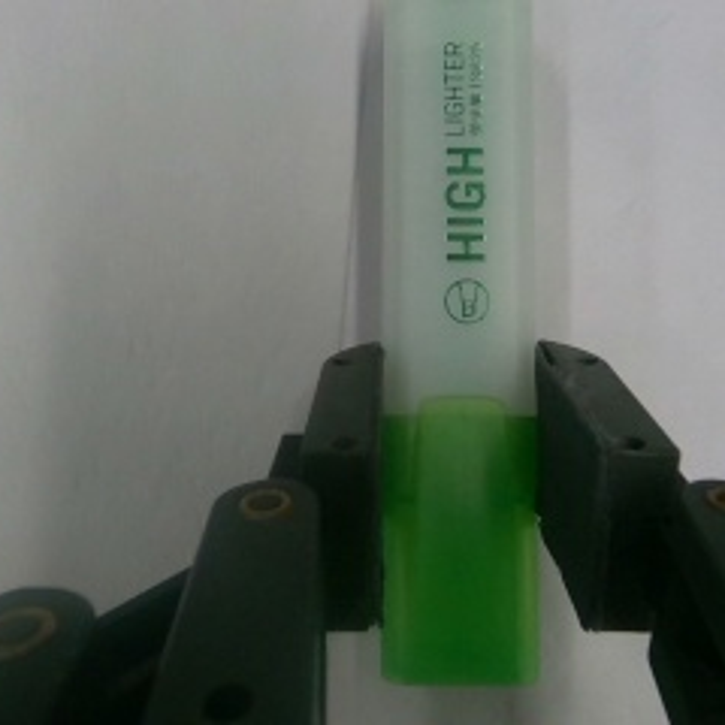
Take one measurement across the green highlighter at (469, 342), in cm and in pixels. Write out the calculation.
True size ≈ 2.0 cm
Opposite edges: (385, 343), (533, 342)
Size in the image = √((533 − 385)² + (343 − 342)²) = 148 px
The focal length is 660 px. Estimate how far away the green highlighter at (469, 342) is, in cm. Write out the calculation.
Depth = focal length × true size ÷ size in the image = 660 × 2.0 ÷ 148 = 8.9 cm
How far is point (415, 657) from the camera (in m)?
0.084
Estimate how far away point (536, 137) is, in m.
0.129
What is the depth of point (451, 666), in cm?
8.3
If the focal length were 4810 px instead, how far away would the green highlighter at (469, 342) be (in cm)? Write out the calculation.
Depth = focal length × true size ÷ size in the image = 4810 × 2.0 ÷ 148 = 65.0 cm
